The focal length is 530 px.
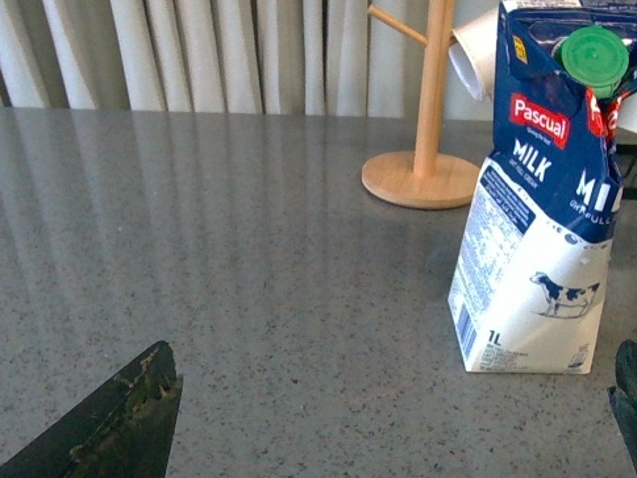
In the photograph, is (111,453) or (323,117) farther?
(323,117)

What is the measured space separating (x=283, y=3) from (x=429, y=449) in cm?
58.0

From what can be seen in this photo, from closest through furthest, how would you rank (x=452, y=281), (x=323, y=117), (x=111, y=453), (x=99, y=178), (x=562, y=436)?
(x=111, y=453)
(x=562, y=436)
(x=452, y=281)
(x=99, y=178)
(x=323, y=117)

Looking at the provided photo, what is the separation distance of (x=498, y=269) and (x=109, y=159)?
0.465 m

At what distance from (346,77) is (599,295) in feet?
1.713

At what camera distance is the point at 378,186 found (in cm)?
50.5

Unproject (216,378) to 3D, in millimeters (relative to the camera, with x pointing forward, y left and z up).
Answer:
(298, 57, -78)

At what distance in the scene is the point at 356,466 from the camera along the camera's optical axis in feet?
0.811

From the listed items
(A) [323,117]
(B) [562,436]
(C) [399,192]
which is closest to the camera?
(B) [562,436]

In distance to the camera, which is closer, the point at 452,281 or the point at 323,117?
the point at 452,281

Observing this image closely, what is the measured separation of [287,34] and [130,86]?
23.5 cm

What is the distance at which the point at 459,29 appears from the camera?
456 mm

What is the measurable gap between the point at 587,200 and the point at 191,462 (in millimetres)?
216

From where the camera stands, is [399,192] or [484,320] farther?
[399,192]

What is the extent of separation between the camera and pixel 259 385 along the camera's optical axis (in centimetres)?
29.4

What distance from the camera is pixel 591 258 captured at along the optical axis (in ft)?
0.772

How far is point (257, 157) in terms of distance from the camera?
0.602 metres

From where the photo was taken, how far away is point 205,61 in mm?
708

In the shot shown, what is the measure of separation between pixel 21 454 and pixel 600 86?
0.786 ft

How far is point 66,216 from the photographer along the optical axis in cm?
46.9

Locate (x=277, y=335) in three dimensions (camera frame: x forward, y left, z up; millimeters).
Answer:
(331, 26, -60)

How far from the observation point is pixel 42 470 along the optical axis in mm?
68

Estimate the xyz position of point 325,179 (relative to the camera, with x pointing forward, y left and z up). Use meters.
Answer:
(0.548, -0.008, 0.062)
